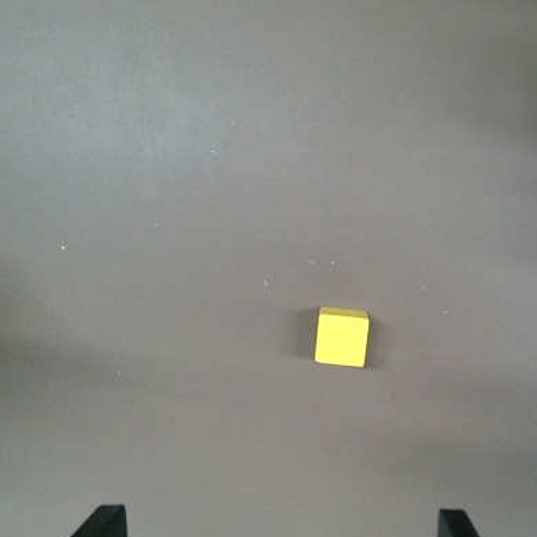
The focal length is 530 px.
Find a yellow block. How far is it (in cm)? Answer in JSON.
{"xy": [341, 333], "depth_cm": 52.7}
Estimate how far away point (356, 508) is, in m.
0.618
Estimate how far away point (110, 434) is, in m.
0.607
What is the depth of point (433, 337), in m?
0.574
